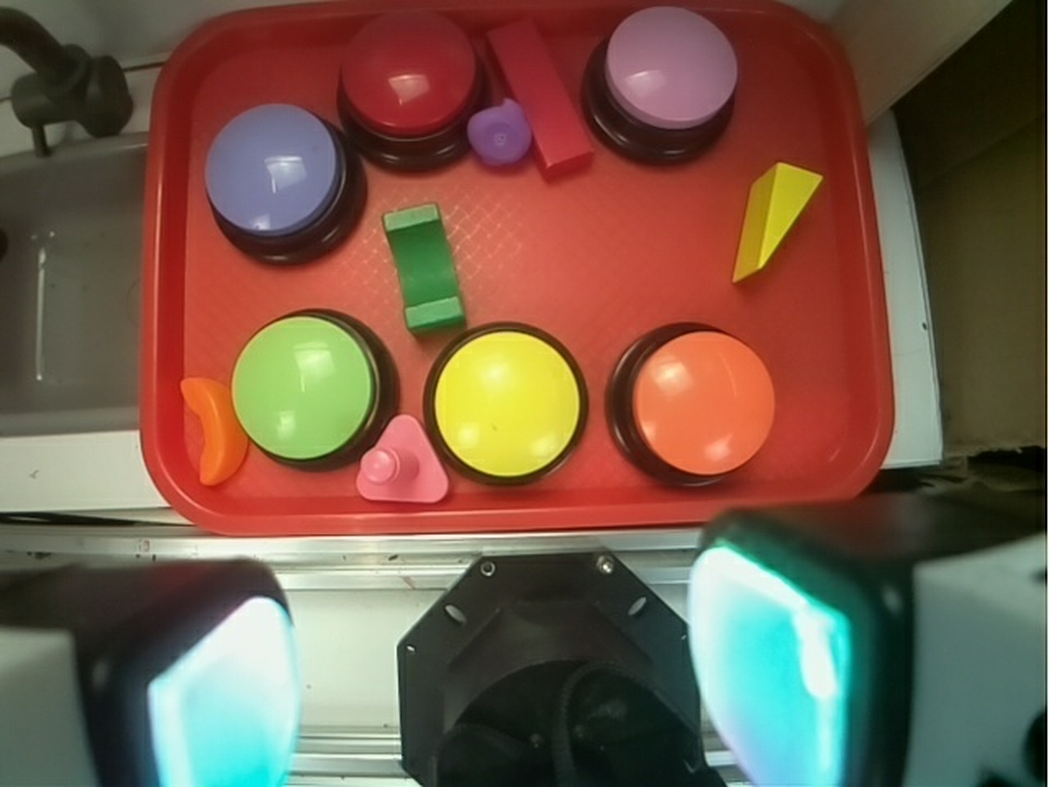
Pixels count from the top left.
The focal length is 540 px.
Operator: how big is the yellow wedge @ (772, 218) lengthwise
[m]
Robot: It's 0.057 metres long.
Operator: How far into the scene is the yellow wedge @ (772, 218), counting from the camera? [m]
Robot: Looks like 0.283 metres.
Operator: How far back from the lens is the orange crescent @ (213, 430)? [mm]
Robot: That's 292 millimetres.
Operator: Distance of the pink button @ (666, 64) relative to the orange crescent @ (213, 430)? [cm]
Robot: Approximately 31.9 centimetres.
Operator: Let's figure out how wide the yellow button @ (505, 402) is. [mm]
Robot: Around 82 millimetres across.
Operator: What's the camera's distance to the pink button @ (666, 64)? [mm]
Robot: Approximately 285 millimetres.
